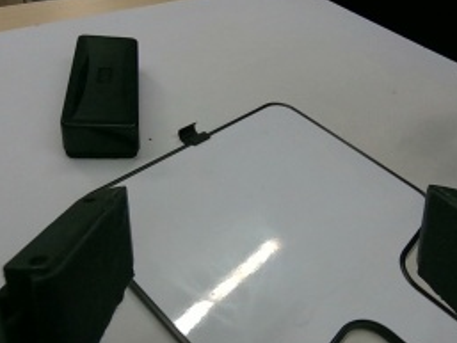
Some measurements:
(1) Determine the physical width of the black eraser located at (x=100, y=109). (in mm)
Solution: 47 mm
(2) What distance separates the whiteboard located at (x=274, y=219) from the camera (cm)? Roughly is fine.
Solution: 25 cm
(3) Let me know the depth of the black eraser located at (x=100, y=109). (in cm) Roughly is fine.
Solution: 26 cm
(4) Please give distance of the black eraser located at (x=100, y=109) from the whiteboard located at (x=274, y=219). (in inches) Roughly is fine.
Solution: 5 in
